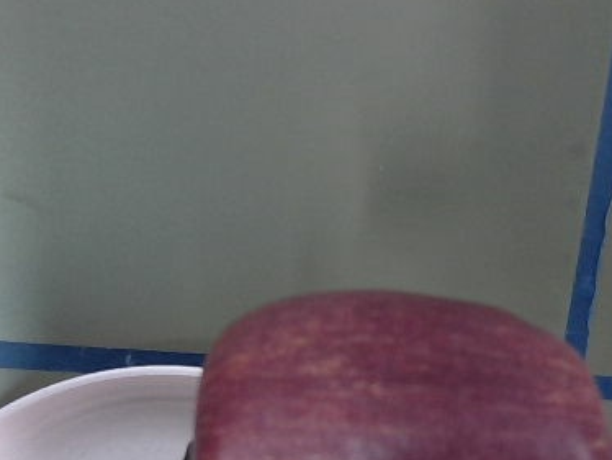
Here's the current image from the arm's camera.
In this image, the depth of the spot at pixel column 463, row 315 is roughly 14 cm.
In this image, the depth of the spot at pixel column 490, row 428 is roughly 12 cm.
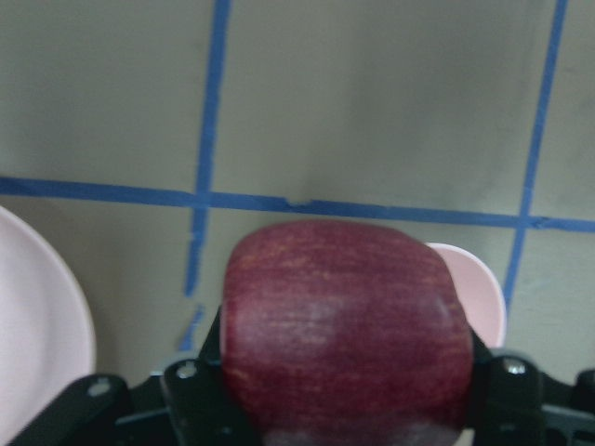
In this image, the depth of the spot at pixel column 40, row 353 is roughly 25 cm.
In this image, the depth of the spot at pixel column 430, row 220 is roughly 32 cm.
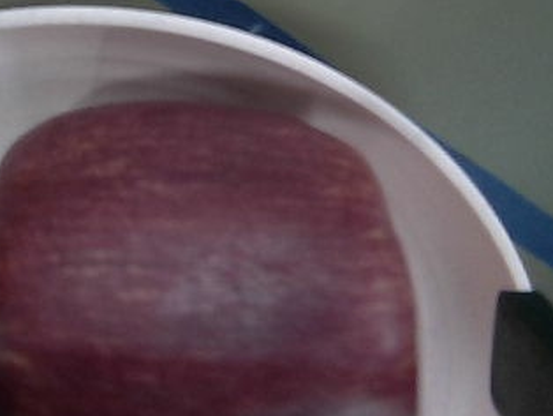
In this image, the depth of the spot at pixel column 252, row 258 is roughly 12 cm.
In this image, the depth of the spot at pixel column 129, row 96 is roughly 16 cm.
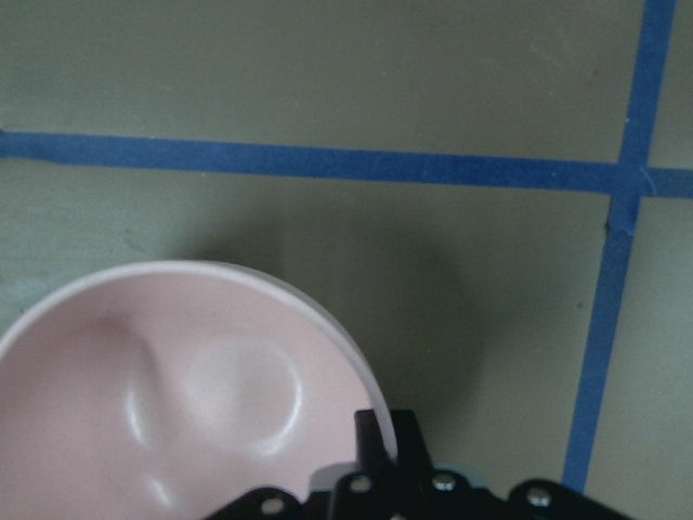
In this image, the depth of the spot at pixel column 585, row 159 is roughly 17 cm.
In this image, the depth of the spot at pixel column 393, row 79 is roughly 16 cm.
